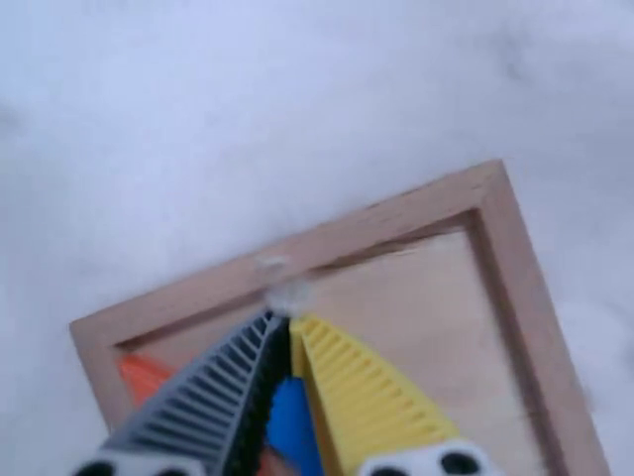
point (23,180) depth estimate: 133 mm
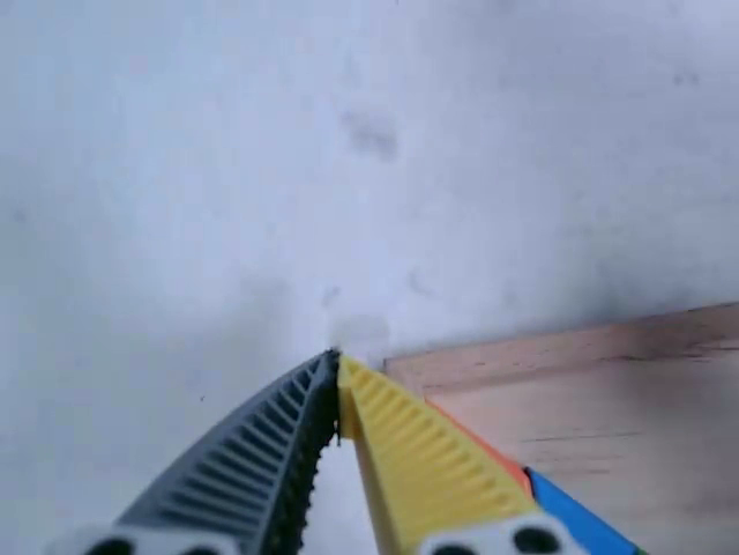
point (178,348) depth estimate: 170 mm
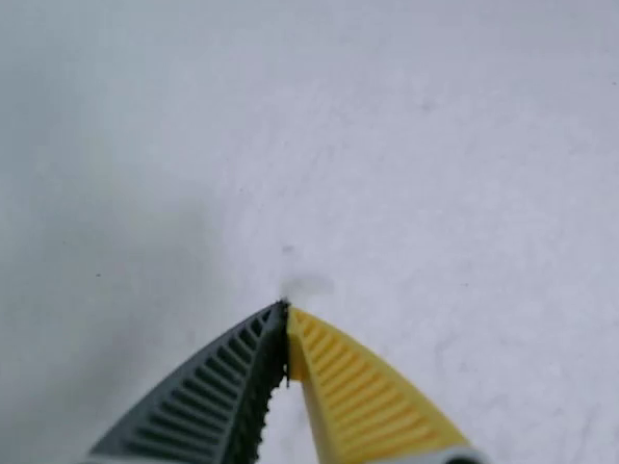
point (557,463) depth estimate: 175 mm
